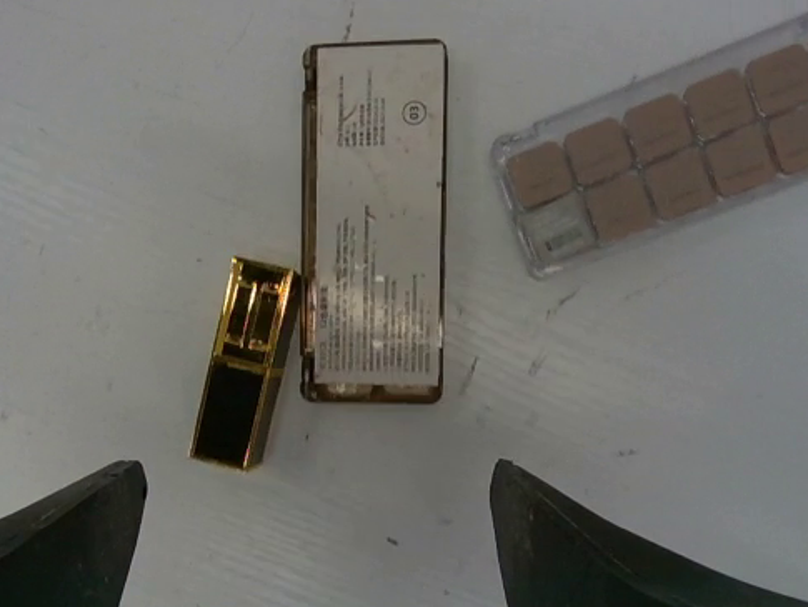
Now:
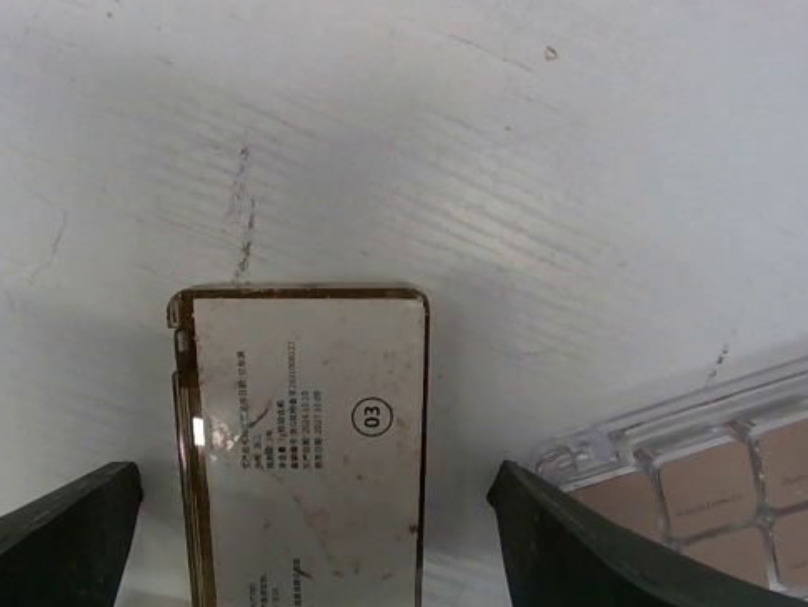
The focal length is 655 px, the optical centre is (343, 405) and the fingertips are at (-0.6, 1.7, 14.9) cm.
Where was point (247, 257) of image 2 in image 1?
[348, 32]
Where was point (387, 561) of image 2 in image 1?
[422, 206]
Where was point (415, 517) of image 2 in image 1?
[440, 176]
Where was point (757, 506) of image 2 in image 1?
[631, 162]
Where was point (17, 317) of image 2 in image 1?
[220, 71]
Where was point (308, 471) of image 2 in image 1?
[376, 147]
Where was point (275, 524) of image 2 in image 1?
[355, 182]
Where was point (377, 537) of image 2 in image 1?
[416, 190]
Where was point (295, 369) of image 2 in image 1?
[371, 85]
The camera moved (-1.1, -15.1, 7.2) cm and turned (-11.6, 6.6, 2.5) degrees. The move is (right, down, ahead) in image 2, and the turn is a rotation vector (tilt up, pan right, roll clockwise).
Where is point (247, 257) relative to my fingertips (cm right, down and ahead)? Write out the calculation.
Same point in image 1: (348, 32)
Lens distortion: small
With the camera's turn undone = (348, 32) rotated by (11.6, -6.6, -2.5) degrees = (245, -172)
Disparity in y = -172 - 257 = -429 px
Pixels from centre = -172 - 405 = -577 px
Depth = (focal length * move down - pixels from centre * move ahead) / disparity = (655 * (-15.1) - (-577) * 7.2) / (-429) = (-9890.5 - (-4154.4)) / (-429) = -5736.1 / (-429) = 13.4 cm
Right of the camera = (x - centre x) * depth / focal length = (247 - 343) * 13.4 / 655 = -2.0 cm
Down from the camera = (y - centre y) * depth / focal length = (257 - 405) * 13.4 / 655 = -3.0 cm
Offset = (right, down, depth) - fingertips = (-2.0, -3.0, 13.4) - (-0.6, 1.7, 14.9) = (-1.4, -4.7, -1.5) cm
Between the fingers? no
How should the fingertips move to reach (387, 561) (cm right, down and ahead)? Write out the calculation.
Same point in image 1: (422, 206)
Lens distortion: small
With the camera's turn undone = (422, 206) rotated by (11.6, -6.6, -2.5) degrees = (337, 49)
Disparity in y = 49 - 561 = -512 px
Pixels from centre = 49 - 405 = -356 px
Depth = (focal length * move down - pixels from centre * move ahead) / disparity = (655 * (-15.1) - (-356) * 7.2) / (-512) = (-9890.5 - (-2563.2)) / (-512) = -7327.3 / (-512) = 14.3 cm
Right of the camera = (x - centre x) * depth / focal length = (387 - 343) * 14.3 / 655 = 1.0 cm
Down from the camera = (y - centre y) * depth / focal length = (561 - 405) * 14.3 / 655 = 3.4 cm
Offset = (right, down, depth) - fingertips = (1.0, 3.4, 14.3) - (-0.6, 1.7, 14.9) = (1.6, 1.7, -0.6) cm
Between the fingers? yes
